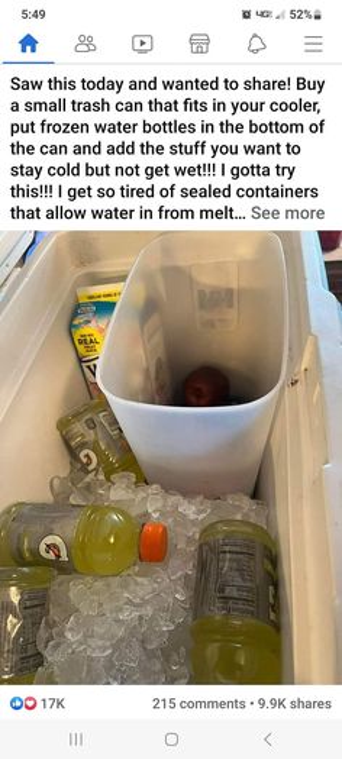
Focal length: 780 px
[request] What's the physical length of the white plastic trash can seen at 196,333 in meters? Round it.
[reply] 0.33 m
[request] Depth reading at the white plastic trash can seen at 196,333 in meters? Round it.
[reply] 1.06 m
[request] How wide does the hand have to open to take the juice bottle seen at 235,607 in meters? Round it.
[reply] 0.08 m
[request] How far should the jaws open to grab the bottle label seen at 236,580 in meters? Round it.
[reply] 0.10 m
